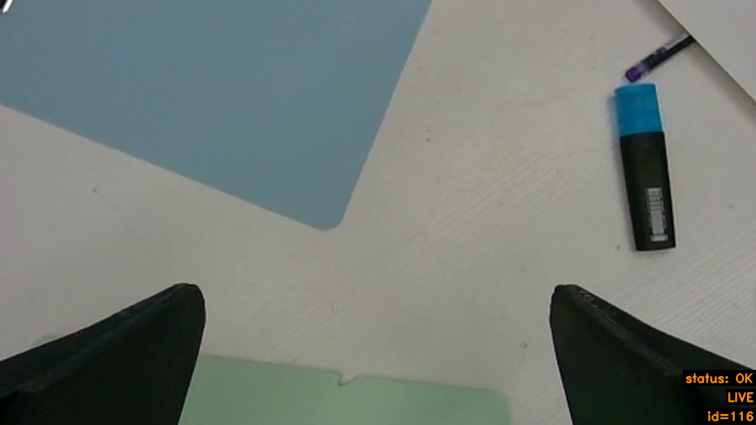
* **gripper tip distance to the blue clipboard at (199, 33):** 32.2 cm
